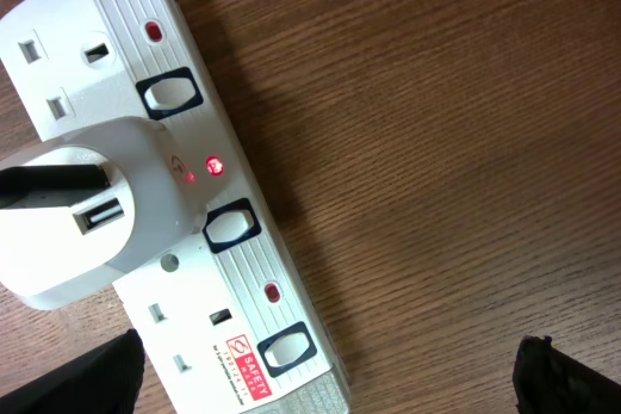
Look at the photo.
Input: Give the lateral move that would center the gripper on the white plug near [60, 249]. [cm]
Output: 8.0cm left
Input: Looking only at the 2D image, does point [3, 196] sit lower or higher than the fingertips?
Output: higher
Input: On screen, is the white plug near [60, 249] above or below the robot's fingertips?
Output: above
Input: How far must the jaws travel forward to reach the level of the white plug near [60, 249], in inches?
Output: 1.0in
